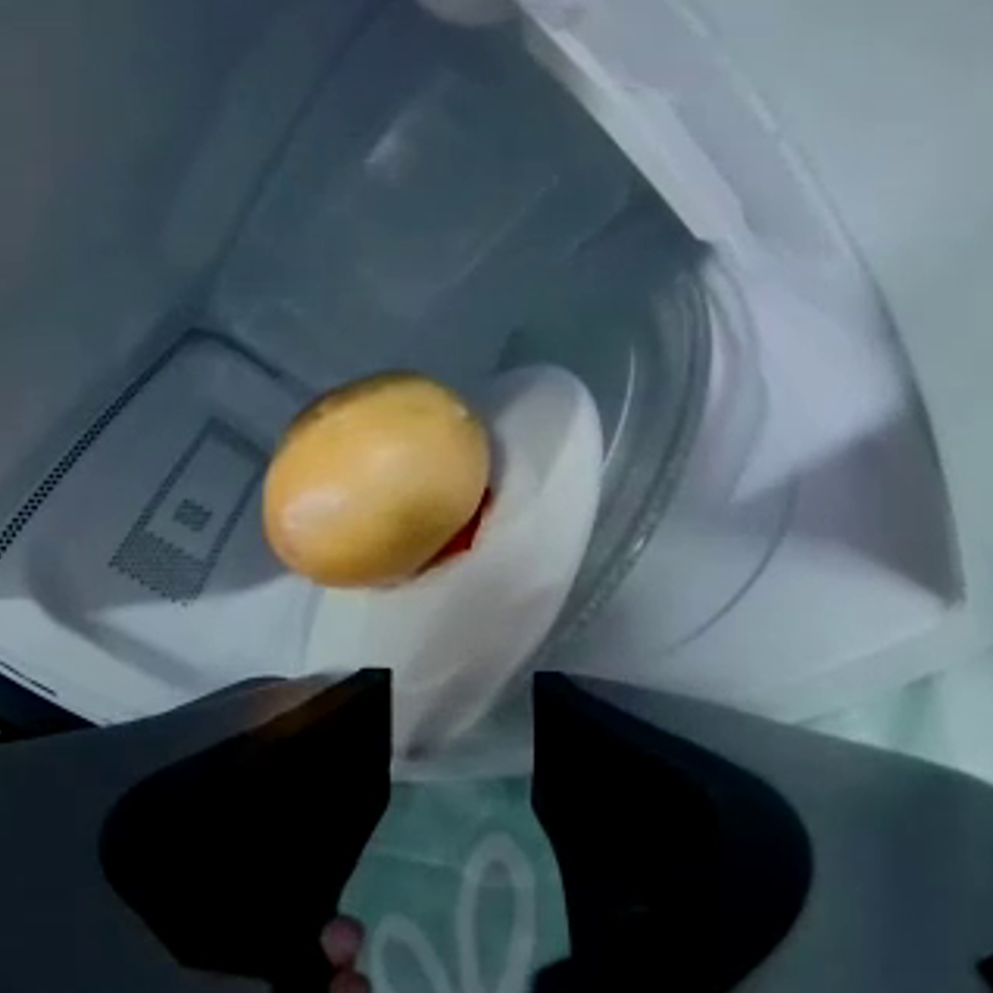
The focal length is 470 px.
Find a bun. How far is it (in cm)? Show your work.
Pixel: (379, 473)
Endpoints: (266, 480), (491, 480)
Size in the image = 491 - 266 = 225 px
Actual size: about 7.2 cm
Depth = focal length * actual size / size in the image = 470 * 7.2 / 225 = 15.0 cm
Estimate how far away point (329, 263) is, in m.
0.301
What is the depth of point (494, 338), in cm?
26.9
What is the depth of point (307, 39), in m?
0.171
